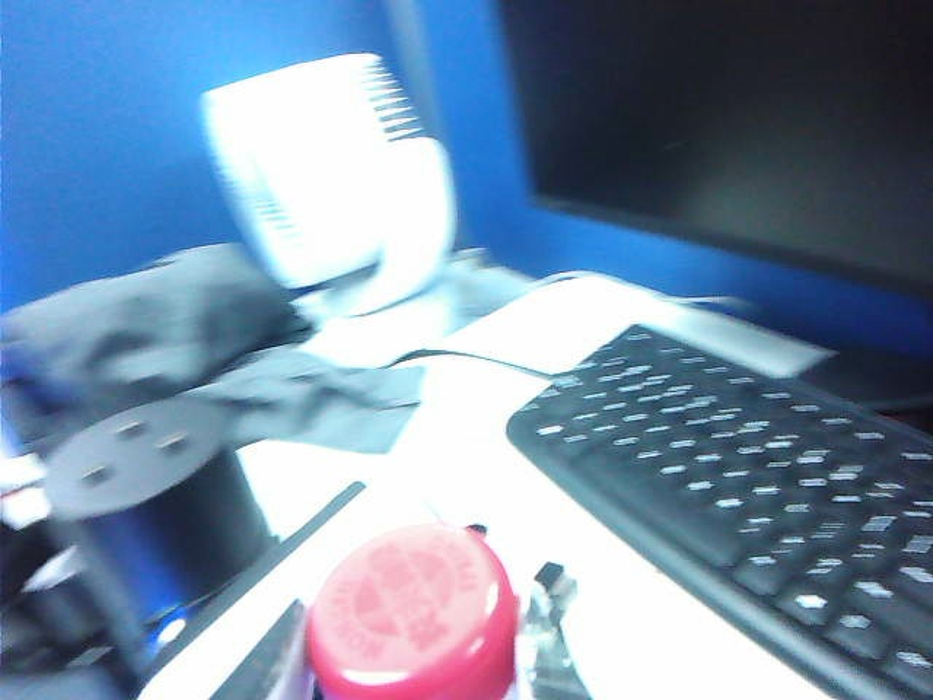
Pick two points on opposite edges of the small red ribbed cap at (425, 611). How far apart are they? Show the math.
Physical size ≈ 2.9 cm
Edge pixels: (309, 611), (518, 611)
Size in pixels = 518 - 309 = 209 px
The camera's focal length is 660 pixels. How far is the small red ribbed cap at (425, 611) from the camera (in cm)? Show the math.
Distance = focal length * physical size / size in pixels = 660 * 2.9 / 209 = 9.2 cm
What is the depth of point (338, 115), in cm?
57.9
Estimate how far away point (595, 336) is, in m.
0.58
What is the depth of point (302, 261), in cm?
61.0
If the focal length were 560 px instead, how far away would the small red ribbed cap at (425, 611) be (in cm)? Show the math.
Distance = focal length * physical size / size in pixels = 560 * 2.9 / 209 = 7.8 cm
